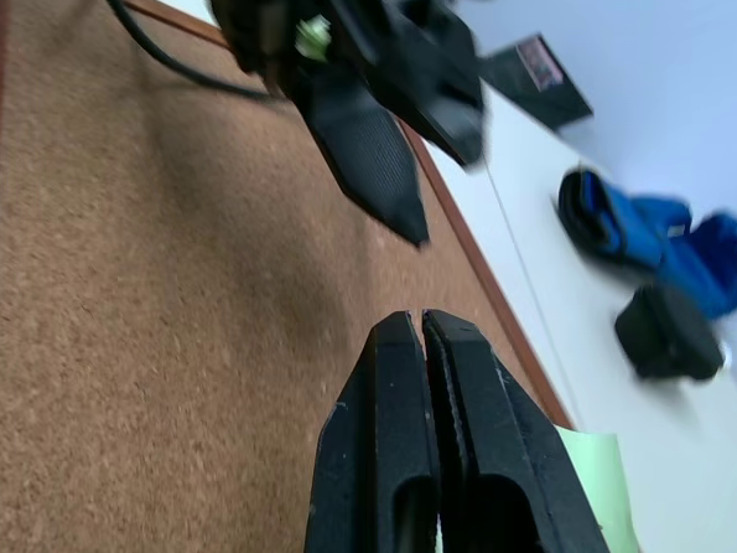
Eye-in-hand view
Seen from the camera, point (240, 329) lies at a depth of 18.5 cm.
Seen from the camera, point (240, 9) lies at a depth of 15.3 cm.
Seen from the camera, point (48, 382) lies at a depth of 13.5 cm.
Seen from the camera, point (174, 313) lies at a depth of 17.2 cm.
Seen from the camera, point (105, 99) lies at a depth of 21.4 cm.
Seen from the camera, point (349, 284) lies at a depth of 24.0 cm.
